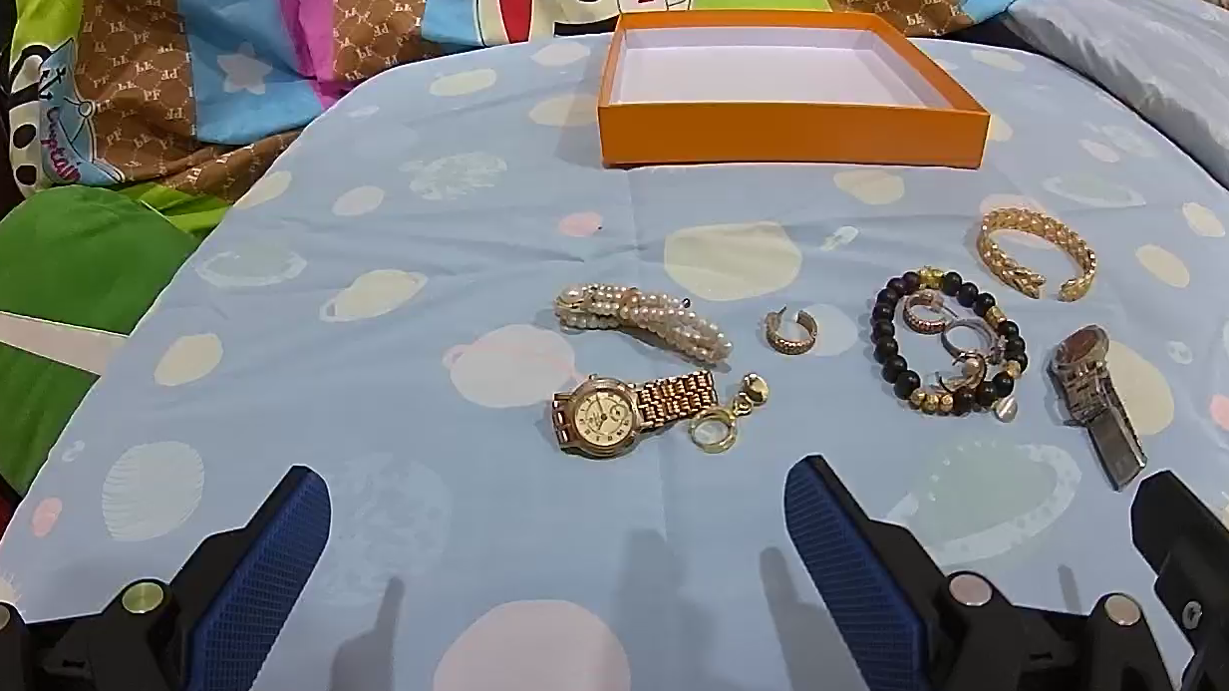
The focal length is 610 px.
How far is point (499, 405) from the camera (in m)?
0.193
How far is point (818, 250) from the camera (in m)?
0.228
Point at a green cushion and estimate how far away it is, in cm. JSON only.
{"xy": [52, 323], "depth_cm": 37.6}
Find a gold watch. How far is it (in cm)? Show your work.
Position in the image: (626, 411)
Edges: (551, 419), (699, 412)
Size in pixels = √((699 − 551)² + (419 − 412)²) = 148 px
Physical size ≈ 4.4 cm
Distance = focal length × physical size ÷ size in pixels = 610 × 4.4 ÷ 148 = 18.1 cm
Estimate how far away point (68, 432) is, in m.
0.205
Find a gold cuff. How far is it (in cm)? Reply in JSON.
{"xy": [1035, 251], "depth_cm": 20.5}
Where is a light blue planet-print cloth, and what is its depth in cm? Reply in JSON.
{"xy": [532, 641], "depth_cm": 13.0}
